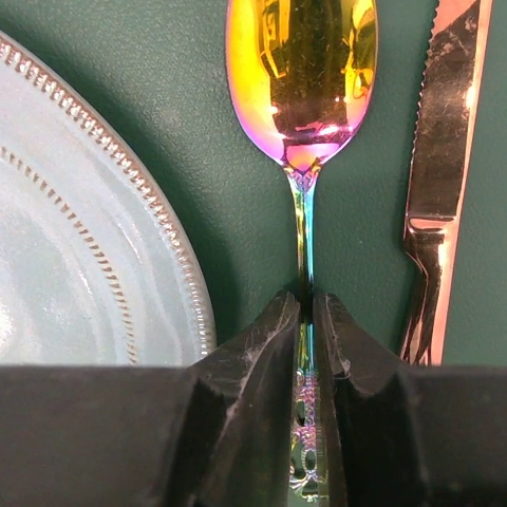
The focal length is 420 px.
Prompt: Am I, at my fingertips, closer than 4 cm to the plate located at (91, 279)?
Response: No

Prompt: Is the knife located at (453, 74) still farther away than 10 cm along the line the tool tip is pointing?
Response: No

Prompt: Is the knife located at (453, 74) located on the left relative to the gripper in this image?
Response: No

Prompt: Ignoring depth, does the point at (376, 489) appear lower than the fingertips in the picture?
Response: Yes.

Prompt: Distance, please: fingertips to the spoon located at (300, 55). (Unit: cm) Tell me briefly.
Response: Straight-line range from the fingertips to the spoon located at (300, 55): 8.1 cm.

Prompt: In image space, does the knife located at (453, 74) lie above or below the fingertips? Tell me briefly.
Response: The knife located at (453, 74) appears above the fingertips in the shot.

